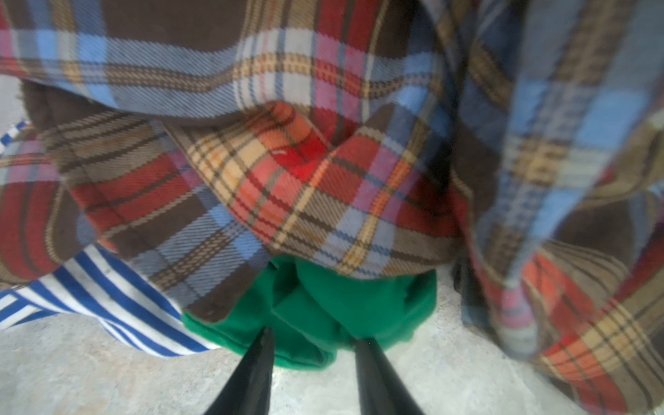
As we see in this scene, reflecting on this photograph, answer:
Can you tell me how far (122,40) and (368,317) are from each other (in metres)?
0.115

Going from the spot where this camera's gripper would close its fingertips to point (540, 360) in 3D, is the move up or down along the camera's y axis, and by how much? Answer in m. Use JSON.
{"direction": "down", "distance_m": 0.023}

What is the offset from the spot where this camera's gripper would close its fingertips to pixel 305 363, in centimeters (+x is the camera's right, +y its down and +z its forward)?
(-0.5, 2.8, 3.0)

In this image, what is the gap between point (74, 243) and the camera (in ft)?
0.289

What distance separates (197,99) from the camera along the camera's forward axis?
0.071m

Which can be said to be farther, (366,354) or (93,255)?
(93,255)

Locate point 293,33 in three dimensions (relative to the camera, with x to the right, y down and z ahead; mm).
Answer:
(-6, -43, 61)

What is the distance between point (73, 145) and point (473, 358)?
222 millimetres

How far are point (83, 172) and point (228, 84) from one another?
0.182 feet

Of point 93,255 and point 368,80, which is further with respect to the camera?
point 93,255

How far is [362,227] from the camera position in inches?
2.60

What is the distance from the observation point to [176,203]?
0.076 m

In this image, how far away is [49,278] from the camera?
0.111 m

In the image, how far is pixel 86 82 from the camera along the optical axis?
0.235 feet

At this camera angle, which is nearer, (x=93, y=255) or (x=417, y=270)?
(x=417, y=270)

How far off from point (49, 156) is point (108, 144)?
0.018m

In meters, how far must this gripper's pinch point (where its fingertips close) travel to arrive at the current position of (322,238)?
0.050

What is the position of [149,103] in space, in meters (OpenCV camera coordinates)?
(-0.051, -0.030, 0.072)

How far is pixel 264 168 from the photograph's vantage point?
0.066m

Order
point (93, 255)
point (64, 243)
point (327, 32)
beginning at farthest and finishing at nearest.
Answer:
point (93, 255) > point (64, 243) > point (327, 32)

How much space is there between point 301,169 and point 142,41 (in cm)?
5.9

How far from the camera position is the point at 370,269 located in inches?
2.80

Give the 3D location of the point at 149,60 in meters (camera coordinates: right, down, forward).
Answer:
(-0.050, -0.041, 0.070)

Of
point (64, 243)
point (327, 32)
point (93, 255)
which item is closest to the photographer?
point (327, 32)

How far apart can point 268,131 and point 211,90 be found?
0.020 metres

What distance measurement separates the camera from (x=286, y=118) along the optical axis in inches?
2.79

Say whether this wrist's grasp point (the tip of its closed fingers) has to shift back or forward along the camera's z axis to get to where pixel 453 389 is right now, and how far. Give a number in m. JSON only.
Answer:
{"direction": "forward", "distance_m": 0.051}
